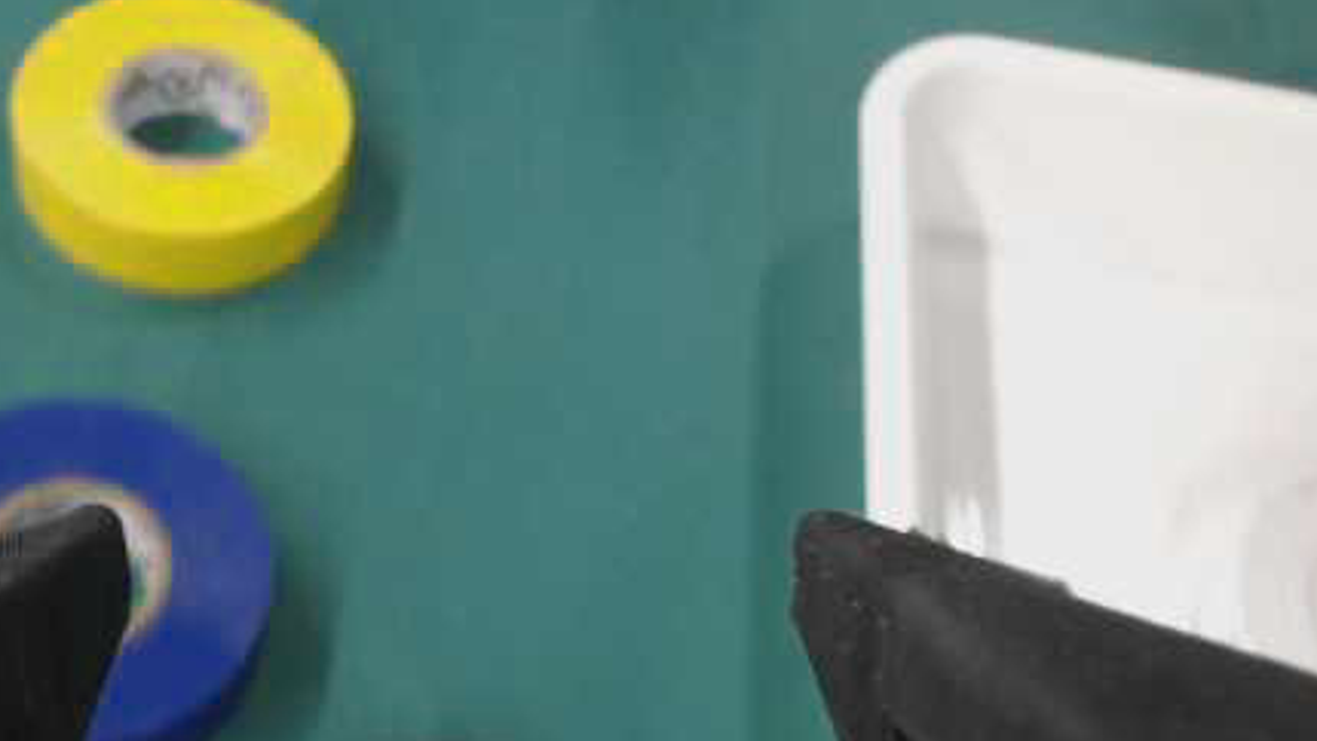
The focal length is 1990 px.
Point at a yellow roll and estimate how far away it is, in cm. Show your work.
Pixel: (157, 221)
Edge pixels: (13, 140), (350, 140)
Span in pixels = 350 - 13 = 337 px
Actual span ≈ 7.1 cm
Distance from the camera = focal length * actual span / span in pixels = 1990 * 7.1 / 337 = 41.9 cm
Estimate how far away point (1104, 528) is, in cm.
42.3
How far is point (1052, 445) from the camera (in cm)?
43.3
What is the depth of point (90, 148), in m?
0.41
